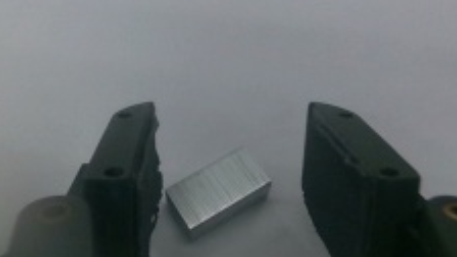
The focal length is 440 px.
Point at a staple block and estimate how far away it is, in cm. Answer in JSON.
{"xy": [219, 190], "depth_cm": 10.9}
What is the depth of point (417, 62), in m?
0.141
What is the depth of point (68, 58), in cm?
14.4
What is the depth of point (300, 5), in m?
0.156
